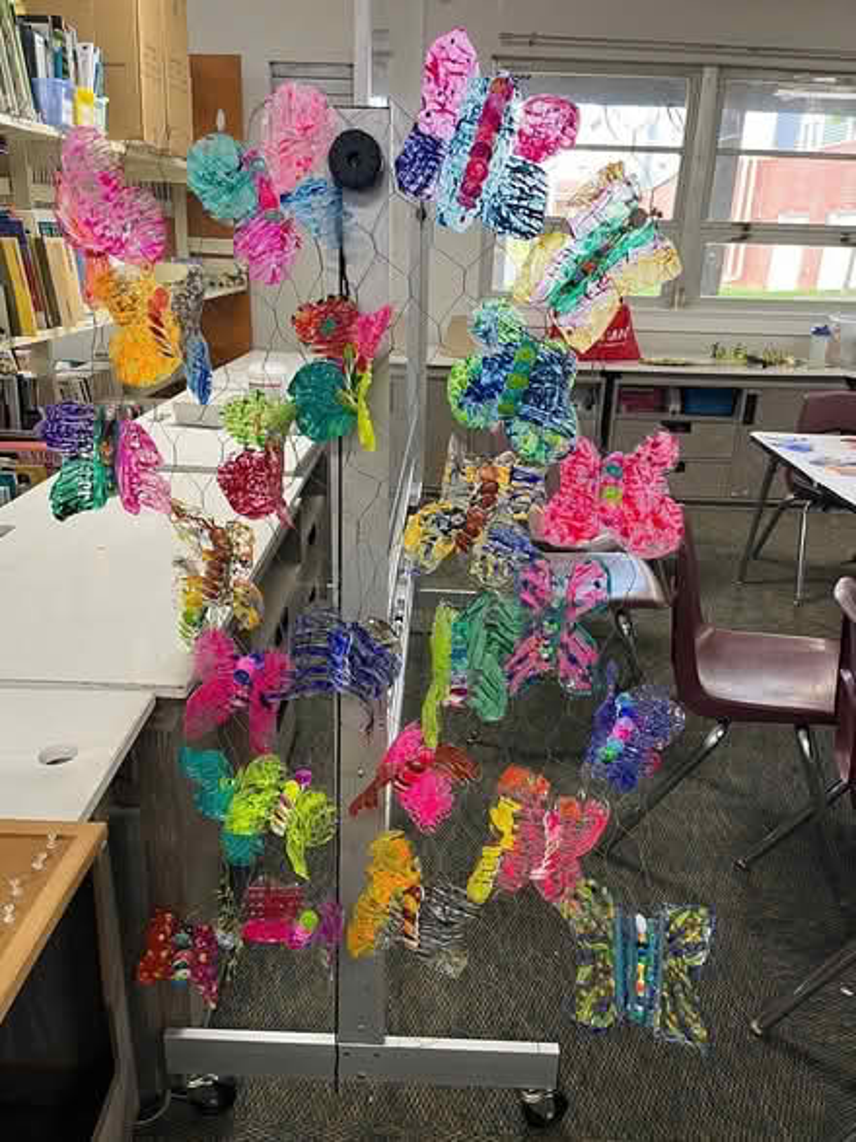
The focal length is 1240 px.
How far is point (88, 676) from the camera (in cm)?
203.1
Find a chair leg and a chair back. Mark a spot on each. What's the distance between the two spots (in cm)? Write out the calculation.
Chair leg: at (818, 802), depth: about 262.8 cm
Chair back: at (687, 623), depth: about 259.2 cm
Difference in the image plane: about 47.3 cm
Depth difference = 262.8 - 259.2 = 3.6 cm
Straight-line distance = sqrt(difference in the image plane^2 + depth difference^2) = sqrt(47.3^2 + 3.6^2) = 47.4 cm
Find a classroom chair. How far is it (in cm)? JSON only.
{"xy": [748, 697], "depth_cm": 266.4}
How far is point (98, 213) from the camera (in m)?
1.583
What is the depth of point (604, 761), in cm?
177.3
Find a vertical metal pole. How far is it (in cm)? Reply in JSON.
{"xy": [362, 584], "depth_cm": 182.8}
